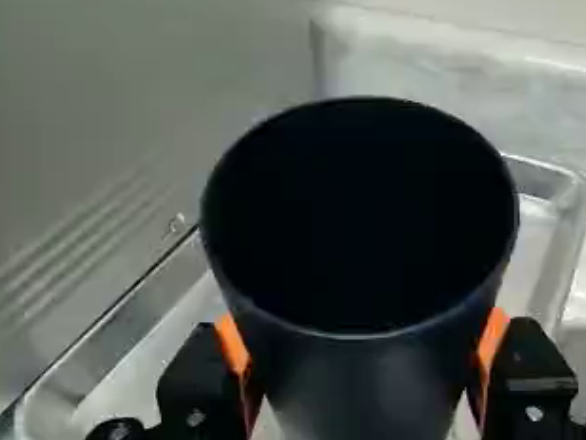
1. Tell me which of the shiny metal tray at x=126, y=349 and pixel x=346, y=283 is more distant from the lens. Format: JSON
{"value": "shiny metal tray at x=126, y=349"}
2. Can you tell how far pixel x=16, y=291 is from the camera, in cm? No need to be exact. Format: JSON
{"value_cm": 23}
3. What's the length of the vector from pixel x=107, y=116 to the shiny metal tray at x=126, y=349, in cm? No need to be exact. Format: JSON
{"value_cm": 14}
